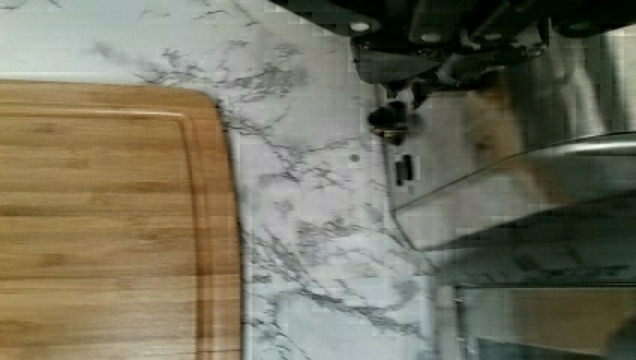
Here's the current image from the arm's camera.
From the lens, pixel (327,302) is about 31.3 cm away.
In the real scene, pixel (98,230) and pixel (404,323) are separated by 20.7 cm, point to point.
Judging by eye, pixel (108,126) is 29.6 cm from the camera.
